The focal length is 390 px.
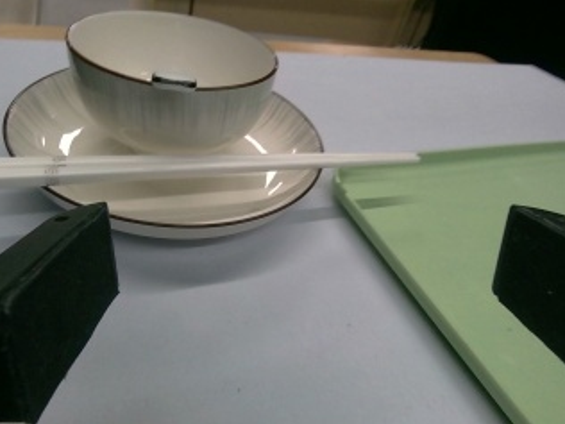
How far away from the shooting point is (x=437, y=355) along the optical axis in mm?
191

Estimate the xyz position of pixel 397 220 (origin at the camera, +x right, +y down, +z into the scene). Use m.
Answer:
(0.074, 0.006, 0.255)

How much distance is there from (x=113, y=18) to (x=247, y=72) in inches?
3.44

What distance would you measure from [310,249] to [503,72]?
600 mm

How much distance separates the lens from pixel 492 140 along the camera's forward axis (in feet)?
1.374

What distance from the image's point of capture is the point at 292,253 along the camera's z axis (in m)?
0.220

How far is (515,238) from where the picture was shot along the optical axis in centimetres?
8.7

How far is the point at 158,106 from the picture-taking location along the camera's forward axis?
18.1 centimetres

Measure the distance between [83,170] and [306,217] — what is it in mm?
132

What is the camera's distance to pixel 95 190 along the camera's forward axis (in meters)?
0.211

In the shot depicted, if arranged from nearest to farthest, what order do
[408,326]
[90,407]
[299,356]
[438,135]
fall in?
[90,407] < [299,356] < [408,326] < [438,135]

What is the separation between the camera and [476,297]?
8.62 inches

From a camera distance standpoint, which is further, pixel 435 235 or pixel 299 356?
pixel 435 235

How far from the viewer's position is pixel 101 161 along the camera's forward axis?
7.09 inches

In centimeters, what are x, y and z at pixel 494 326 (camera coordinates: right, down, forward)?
(11.0, 6.0, 20.6)

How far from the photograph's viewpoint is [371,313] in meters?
0.201

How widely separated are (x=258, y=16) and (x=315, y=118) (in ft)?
4.335

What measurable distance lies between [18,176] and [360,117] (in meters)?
0.303

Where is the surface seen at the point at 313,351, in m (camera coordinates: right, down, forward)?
(0.014, 0.063, 0.177)

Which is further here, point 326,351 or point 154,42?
point 154,42

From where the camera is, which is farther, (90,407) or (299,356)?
(299,356)

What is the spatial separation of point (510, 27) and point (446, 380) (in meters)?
1.428

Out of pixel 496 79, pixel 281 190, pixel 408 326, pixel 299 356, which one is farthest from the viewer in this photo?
pixel 496 79
